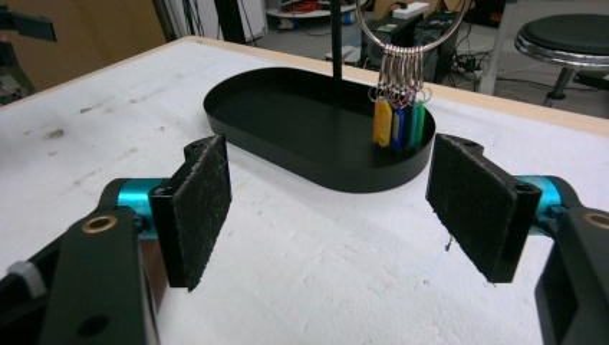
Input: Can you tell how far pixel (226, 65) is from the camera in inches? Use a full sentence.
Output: Seen from the camera, pixel (226, 65) lies at a depth of 22.3 inches.
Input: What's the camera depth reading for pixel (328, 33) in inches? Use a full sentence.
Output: From the viewpoint of this photo, pixel (328, 33) is 100.6 inches away.
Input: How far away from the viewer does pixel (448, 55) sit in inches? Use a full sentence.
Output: The camera sees pixel (448, 55) at a depth of 67.7 inches.
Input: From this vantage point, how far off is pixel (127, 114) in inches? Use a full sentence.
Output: In this image, the depth of pixel (127, 114) is roughly 18.1 inches.
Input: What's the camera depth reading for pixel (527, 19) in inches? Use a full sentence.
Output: From where the picture was taken, pixel (527, 19) is about 58.2 inches away.
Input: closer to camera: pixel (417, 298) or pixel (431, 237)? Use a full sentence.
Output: Comparing pixel (417, 298) with pixel (431, 237), the nearer to the camera is pixel (417, 298).
